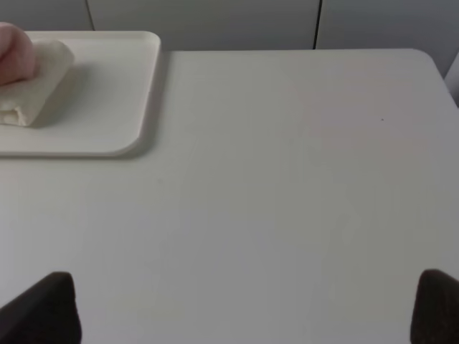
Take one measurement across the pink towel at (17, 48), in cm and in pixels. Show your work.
True span ≈ 6.2 cm
Opposite edges: (17, 28), (17, 80)
Apparent span = 80 − 28 = 52 px
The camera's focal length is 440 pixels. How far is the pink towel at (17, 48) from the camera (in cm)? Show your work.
Depth = focal length × true span ÷ apparent span = 440 × 6.2 ÷ 52 = 52.5 cm
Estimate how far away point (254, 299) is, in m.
0.384
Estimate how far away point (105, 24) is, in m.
0.693
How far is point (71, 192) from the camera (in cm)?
45.8
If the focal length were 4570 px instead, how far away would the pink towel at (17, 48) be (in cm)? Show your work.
Depth = focal length × true span ÷ apparent span = 4570 × 6.2 ÷ 52 = 544.9 cm
